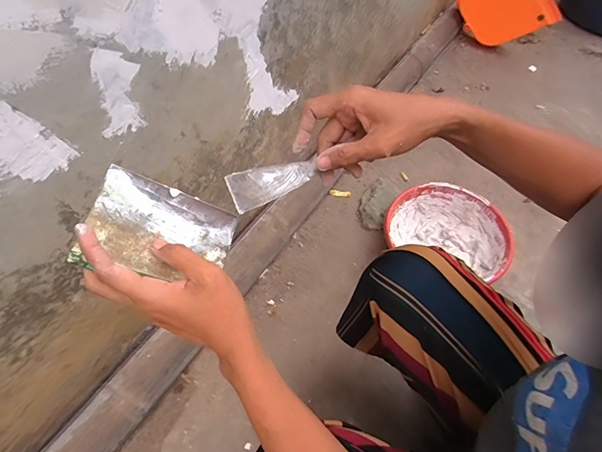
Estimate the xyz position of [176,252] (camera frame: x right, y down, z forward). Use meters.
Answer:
(-0.101, 0.021, 0.310)

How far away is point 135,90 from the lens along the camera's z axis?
41.2 cm

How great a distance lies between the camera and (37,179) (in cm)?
36.6

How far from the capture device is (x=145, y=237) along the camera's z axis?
0.325 m

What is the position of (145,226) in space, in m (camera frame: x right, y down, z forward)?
(-0.133, 0.001, 0.327)

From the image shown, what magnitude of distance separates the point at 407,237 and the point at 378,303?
0.468 meters

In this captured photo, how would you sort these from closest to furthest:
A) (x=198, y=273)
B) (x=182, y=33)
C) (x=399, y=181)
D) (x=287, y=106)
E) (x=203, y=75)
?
(x=198, y=273), (x=182, y=33), (x=203, y=75), (x=287, y=106), (x=399, y=181)

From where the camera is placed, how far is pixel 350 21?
30.43 inches

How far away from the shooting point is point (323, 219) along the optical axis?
917 mm

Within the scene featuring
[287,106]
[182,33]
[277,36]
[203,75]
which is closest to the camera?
[182,33]

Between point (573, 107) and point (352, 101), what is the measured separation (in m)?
1.297

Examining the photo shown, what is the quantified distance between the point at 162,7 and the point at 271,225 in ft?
1.580

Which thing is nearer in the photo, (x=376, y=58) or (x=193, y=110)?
(x=193, y=110)

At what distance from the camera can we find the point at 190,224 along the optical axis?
34.7 cm

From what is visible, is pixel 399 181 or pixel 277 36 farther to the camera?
pixel 399 181

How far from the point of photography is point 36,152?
1.159 ft

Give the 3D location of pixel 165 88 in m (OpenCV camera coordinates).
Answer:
(-0.157, -0.159, 0.447)

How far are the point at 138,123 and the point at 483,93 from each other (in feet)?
3.782

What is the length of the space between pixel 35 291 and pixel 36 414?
23.5 cm

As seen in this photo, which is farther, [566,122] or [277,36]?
[566,122]

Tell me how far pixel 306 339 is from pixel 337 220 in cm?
29.8

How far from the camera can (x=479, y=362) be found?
17.16 inches

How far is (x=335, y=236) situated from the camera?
894 mm
